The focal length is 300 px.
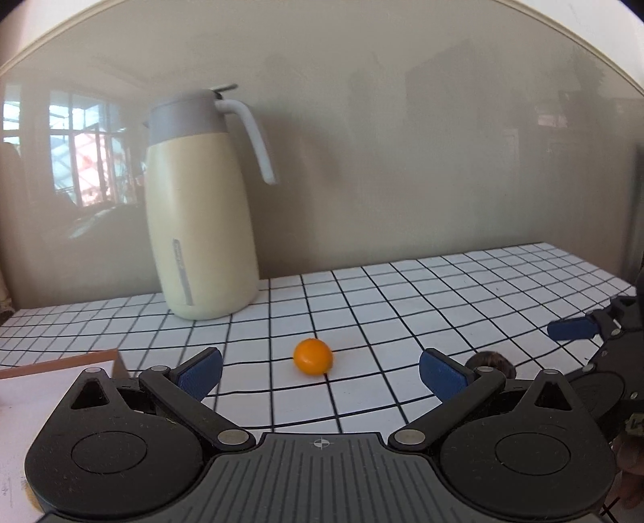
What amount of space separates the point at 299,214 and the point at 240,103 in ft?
0.683

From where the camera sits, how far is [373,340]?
293 millimetres

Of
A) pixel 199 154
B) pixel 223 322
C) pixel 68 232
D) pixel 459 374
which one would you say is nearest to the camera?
pixel 459 374

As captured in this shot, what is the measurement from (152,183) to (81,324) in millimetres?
252

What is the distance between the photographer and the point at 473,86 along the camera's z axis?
1.372 feet

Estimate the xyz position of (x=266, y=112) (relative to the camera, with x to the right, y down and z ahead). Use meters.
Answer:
(-0.083, -0.249, 0.400)

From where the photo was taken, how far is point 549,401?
0.070 metres

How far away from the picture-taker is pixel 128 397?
7.7 cm

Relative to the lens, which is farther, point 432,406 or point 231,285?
point 231,285

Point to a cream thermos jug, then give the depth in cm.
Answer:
[199,225], 30.9 cm

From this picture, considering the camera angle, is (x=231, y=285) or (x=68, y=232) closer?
(x=231, y=285)

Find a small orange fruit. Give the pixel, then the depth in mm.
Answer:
(313, 356), 240 mm

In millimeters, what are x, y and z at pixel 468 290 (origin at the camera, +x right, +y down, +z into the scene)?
(194, 17, 367)

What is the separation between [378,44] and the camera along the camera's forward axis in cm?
37.7

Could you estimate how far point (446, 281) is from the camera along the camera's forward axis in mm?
398

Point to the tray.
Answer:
(60, 372)

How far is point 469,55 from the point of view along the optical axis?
0.394 metres

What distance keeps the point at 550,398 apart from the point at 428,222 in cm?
46.4

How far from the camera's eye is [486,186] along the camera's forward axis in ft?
1.608

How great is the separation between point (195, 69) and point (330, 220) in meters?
0.335
